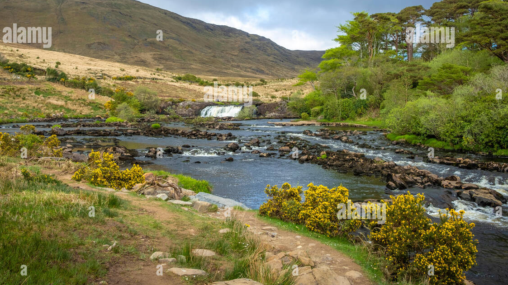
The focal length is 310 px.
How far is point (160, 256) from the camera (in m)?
5.555
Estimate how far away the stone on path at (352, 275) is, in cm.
626.2
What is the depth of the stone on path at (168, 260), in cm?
534.0
